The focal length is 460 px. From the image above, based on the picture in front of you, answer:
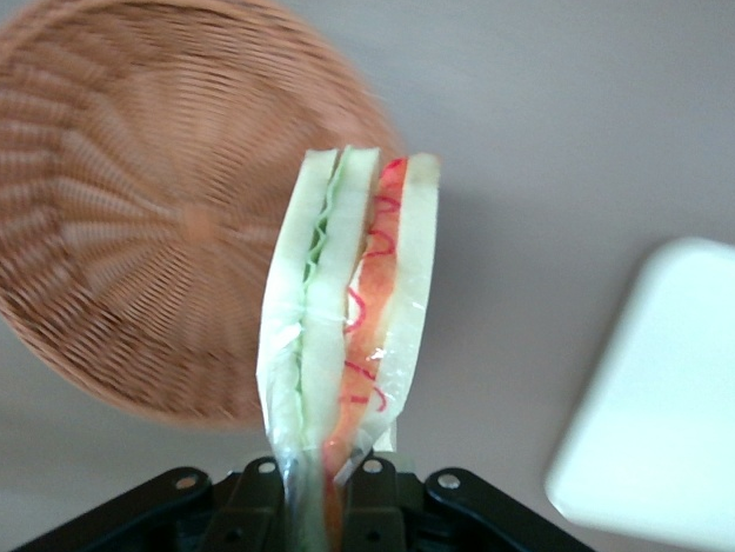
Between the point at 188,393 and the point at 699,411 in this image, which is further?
the point at 699,411

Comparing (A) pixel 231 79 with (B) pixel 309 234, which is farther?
(A) pixel 231 79

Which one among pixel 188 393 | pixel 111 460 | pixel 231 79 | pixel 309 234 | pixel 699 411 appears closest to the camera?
pixel 309 234

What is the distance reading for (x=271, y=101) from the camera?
299 mm

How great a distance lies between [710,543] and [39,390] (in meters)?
0.620

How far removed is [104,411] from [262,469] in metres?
0.349

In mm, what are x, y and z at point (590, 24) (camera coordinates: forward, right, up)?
(291, 142, 160)

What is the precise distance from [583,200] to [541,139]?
0.180 feet

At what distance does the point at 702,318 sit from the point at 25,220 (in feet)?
1.645

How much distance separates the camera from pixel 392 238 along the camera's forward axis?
13.4 centimetres

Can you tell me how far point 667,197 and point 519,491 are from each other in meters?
0.277

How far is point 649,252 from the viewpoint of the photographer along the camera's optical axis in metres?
0.337

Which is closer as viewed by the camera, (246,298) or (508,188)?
(508,188)

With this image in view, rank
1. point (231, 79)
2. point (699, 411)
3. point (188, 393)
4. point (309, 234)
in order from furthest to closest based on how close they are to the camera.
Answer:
point (699, 411), point (188, 393), point (231, 79), point (309, 234)

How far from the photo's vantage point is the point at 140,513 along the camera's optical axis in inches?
3.80

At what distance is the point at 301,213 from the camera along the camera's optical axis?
13.9 centimetres

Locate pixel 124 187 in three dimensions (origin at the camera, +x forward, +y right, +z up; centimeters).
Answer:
(32.2, -17.2, 6.2)

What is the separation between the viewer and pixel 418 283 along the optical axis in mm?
127

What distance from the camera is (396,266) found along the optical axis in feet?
0.421

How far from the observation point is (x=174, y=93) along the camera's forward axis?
11.78 inches

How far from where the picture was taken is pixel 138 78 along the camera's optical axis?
0.964ft

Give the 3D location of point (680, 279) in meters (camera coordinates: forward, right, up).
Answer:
(0.342, 0.236, -0.003)

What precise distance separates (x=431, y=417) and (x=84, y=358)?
0.274 m
